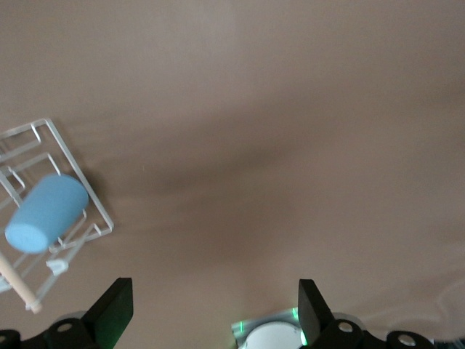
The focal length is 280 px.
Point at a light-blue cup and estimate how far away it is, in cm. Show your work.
Location: (54, 205)
Edge pixels: (18, 249), (75, 179)
Size in the image = √((75 - 18)² + (249 - 179)²) = 90 px
Real size ≈ 13.7 cm
Distance = focal length × real size / size in the image = 280 × 13.7 / 90 = 42.6 cm
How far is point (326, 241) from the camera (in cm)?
60.1
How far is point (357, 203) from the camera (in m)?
0.57
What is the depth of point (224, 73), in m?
0.46
